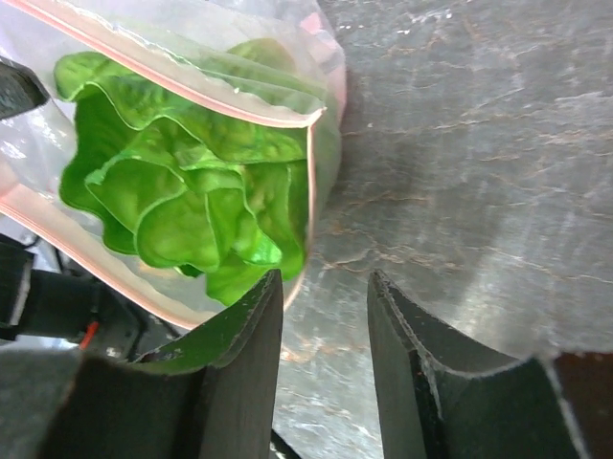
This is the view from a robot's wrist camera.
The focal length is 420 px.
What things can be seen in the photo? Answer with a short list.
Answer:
Leafy greens, clear plastic bag, black gripper fingers, grey mottled surface
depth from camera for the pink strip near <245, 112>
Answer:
Maybe 14.0 cm.
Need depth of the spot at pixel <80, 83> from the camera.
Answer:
Estimated at 15.7 cm.
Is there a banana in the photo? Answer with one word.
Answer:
No
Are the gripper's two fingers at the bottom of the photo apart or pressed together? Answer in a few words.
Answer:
Apart
